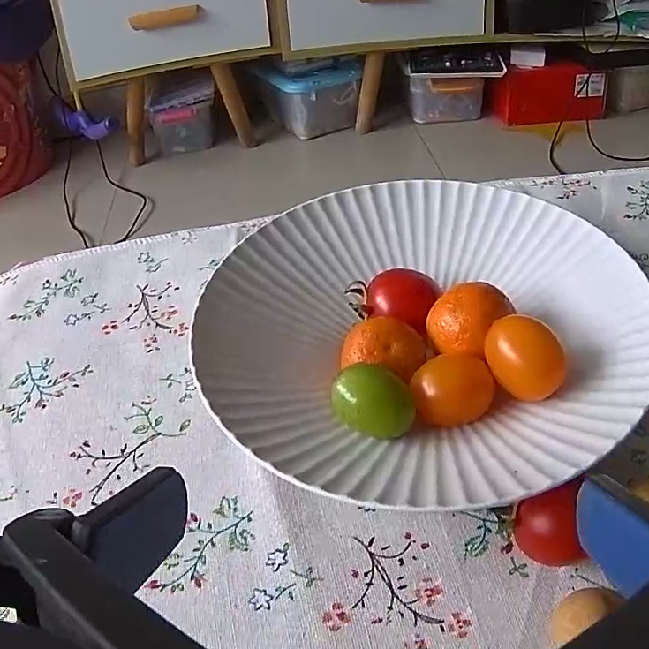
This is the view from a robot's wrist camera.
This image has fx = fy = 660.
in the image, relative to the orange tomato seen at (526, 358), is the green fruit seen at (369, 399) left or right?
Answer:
left
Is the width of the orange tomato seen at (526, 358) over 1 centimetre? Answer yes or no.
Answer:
yes
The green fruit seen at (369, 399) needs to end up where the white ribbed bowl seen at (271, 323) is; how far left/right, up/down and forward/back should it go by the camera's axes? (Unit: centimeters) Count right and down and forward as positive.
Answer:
-4.8, -3.0, +5.4
